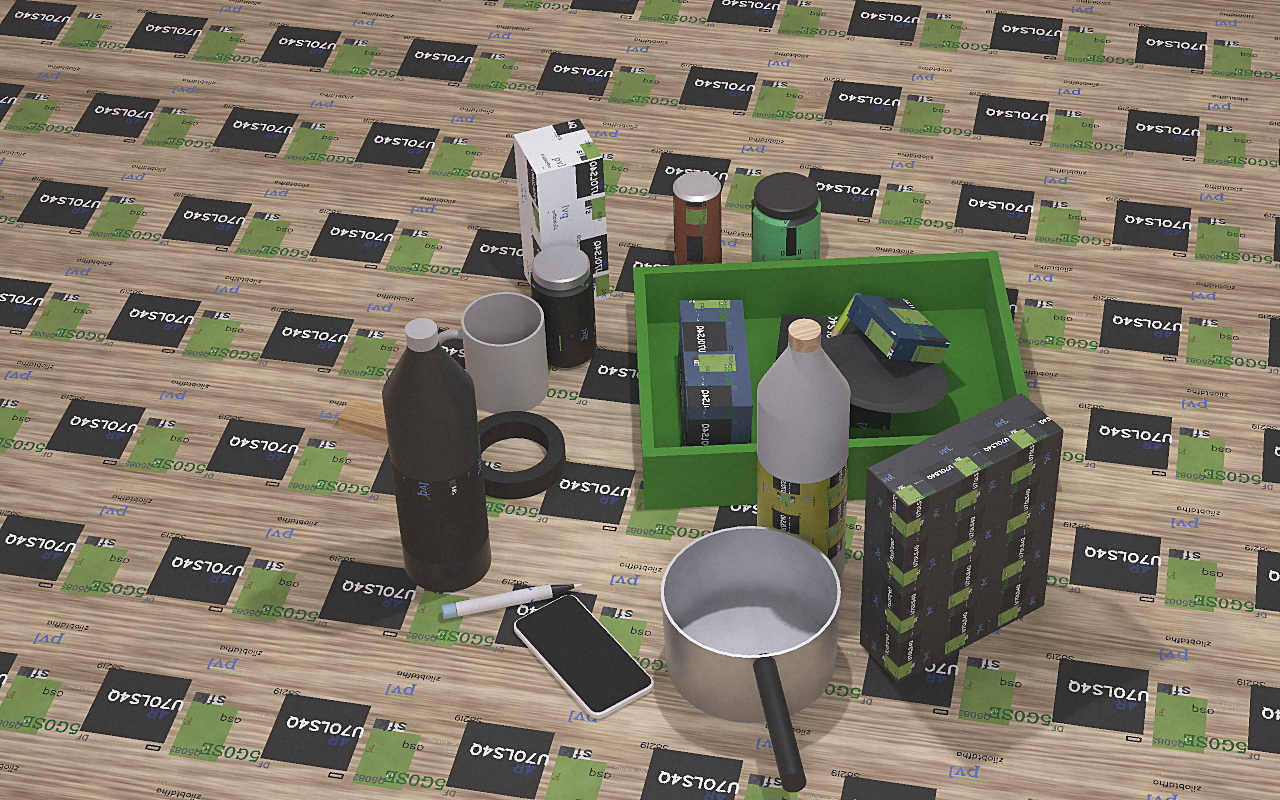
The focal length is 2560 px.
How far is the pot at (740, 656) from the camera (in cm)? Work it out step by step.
Physical size ≈ 16.1 cm
Edges: (665, 651), (835, 663)
Size in pixels = √((835 − 665)² + (663 − 651)²) = 170 px
Distance from the camera = focal length × physical size / size in pixels = 2560 × 16.1 / 170 = 242.4 cm
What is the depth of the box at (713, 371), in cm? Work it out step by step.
Physical size ≈ 7.2 cm
Edges: (678, 374), (748, 370)
Size in pixels = √((748 − 678)² + (374 − 370)²) = 70 px
Distance from the camera = focal length × physical size / size in pixels = 2560 × 7.2 / 70 = 263.3 cm
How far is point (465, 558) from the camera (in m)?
2.536
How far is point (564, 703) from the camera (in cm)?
244.8
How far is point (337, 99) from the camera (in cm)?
318.4
